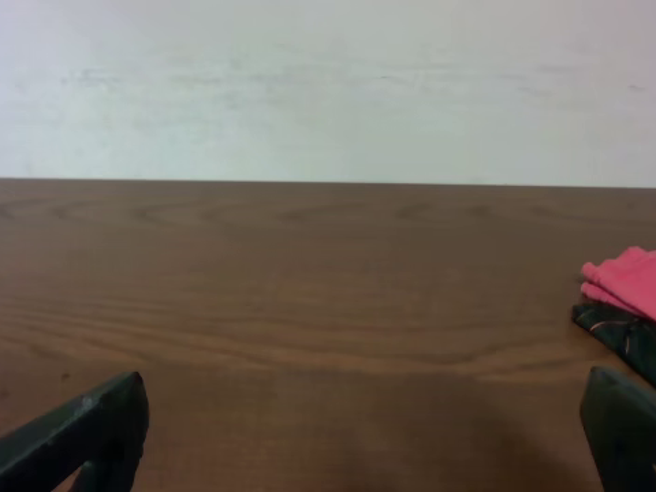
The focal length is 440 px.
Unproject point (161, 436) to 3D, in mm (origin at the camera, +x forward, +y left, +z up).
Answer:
(286, 104, -120)

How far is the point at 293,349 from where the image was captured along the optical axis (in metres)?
0.34

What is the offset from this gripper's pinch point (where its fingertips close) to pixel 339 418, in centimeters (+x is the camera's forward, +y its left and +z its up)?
(19.4, -0.1, -7.8)

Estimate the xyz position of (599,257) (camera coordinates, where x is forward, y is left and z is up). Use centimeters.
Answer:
(42.9, -27.5, -1.2)

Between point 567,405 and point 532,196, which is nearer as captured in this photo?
point 567,405

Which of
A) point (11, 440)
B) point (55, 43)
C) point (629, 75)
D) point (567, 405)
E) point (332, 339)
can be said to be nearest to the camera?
point (11, 440)

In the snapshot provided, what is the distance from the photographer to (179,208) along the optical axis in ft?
1.88

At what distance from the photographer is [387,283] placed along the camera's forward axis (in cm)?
41.2

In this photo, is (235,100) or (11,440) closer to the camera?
(11,440)

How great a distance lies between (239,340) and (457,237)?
258 millimetres

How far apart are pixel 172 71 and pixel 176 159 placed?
0.12 meters

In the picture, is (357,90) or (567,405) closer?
(567,405)

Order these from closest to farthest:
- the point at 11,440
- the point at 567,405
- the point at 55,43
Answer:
the point at 11,440, the point at 567,405, the point at 55,43

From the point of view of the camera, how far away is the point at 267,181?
2.095ft

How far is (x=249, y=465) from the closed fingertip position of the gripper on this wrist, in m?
0.20

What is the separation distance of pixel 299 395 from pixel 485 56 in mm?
435

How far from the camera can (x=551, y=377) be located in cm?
30.4

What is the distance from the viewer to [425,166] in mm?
589

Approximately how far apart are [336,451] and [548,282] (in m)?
0.26

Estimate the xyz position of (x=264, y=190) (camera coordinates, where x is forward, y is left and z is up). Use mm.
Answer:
(609, 85, 75)

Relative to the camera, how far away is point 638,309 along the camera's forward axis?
32.7 cm

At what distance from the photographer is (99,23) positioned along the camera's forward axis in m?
0.57

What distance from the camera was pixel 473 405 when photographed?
29.0 centimetres

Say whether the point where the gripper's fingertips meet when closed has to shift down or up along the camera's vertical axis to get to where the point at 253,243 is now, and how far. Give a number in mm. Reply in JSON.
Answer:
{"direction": "up", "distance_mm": 37}

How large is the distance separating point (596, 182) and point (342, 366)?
0.45 m

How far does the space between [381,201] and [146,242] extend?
0.28 m

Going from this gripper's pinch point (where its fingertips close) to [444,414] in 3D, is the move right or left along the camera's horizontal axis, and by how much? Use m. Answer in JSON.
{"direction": "right", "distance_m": 0.070}
